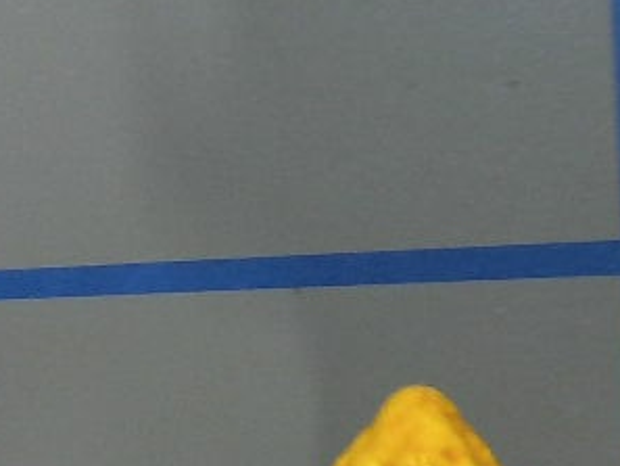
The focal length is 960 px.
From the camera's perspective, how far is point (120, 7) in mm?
316

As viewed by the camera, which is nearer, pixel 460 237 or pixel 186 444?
pixel 460 237

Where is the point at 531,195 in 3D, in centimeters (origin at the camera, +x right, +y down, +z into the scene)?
(6.4, -1.1, 27.9)

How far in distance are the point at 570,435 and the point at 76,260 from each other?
0.17 meters

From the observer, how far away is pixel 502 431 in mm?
281

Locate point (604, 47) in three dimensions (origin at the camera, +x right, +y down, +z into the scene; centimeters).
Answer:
(8.4, -5.3, 27.4)

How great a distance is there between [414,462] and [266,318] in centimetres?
15.6

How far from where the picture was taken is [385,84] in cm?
29.2

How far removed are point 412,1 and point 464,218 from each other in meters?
0.07

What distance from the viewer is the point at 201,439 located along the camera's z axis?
0.31m

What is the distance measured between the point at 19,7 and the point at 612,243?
20.5 cm

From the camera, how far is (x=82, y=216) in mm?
319

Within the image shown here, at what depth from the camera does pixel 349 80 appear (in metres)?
0.29

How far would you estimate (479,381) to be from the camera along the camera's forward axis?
283 millimetres

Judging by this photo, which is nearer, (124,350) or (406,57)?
(406,57)

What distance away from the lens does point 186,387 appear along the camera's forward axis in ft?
1.01

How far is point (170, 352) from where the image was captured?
31.1 cm

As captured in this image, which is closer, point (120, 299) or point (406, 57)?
point (406, 57)

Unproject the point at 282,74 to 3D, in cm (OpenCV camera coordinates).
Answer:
(-0.8, -4.9, 30.1)

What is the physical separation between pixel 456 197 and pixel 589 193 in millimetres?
38

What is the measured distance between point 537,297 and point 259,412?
93 millimetres
